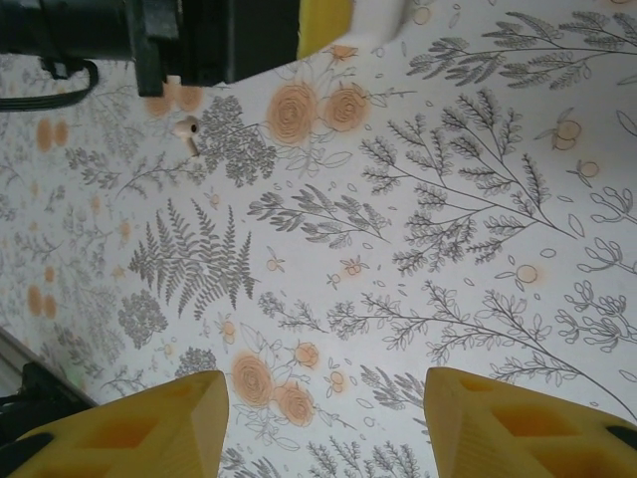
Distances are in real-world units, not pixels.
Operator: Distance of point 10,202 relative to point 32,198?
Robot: 6.7 cm.
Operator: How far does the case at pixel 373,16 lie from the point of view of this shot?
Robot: 20.5 cm.
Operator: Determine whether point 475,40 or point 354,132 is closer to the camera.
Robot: Point 475,40.
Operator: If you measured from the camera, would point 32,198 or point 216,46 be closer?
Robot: Point 216,46.
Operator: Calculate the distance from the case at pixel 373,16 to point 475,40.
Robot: 5.4 cm.
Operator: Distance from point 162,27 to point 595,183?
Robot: 19.5 cm.
